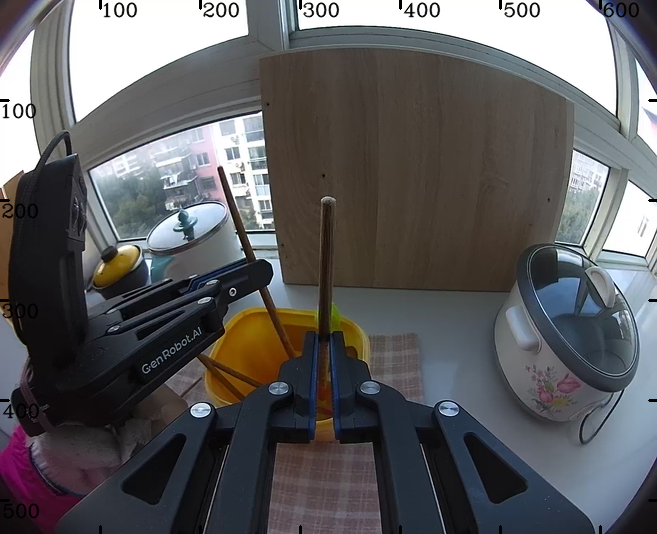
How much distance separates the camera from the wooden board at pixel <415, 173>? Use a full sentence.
The wooden board at pixel <415, 173> appears at a camera distance of 34 centimeters.
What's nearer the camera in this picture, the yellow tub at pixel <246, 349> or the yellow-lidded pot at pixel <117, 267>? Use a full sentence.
For the yellow tub at pixel <246, 349> versus the yellow-lidded pot at pixel <117, 267>, closer to the camera is the yellow tub.
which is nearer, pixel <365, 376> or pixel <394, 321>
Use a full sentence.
Of pixel <365, 376> and pixel <394, 321>, the lower depth value goes to pixel <365, 376>.
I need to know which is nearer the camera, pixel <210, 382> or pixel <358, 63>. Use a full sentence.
Of pixel <210, 382> and pixel <358, 63>, nearest the camera position is pixel <210, 382>.
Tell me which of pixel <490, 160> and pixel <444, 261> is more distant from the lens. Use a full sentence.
In this photo, of pixel <490, 160> and pixel <444, 261>, the more distant one is pixel <444, 261>.
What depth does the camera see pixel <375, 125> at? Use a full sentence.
The scene depth at pixel <375, 125> is 31 centimeters.
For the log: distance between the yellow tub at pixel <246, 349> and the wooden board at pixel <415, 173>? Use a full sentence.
The distance from the yellow tub at pixel <246, 349> to the wooden board at pixel <415, 173> is 33 centimeters.
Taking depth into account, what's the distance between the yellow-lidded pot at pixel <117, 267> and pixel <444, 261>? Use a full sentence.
Pixel <444, 261> lies at a distance from the yellow-lidded pot at pixel <117, 267> of about 68 centimeters.
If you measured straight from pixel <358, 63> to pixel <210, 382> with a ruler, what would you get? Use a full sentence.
The direct distance between pixel <358, 63> and pixel <210, 382> works out to 43 centimeters.
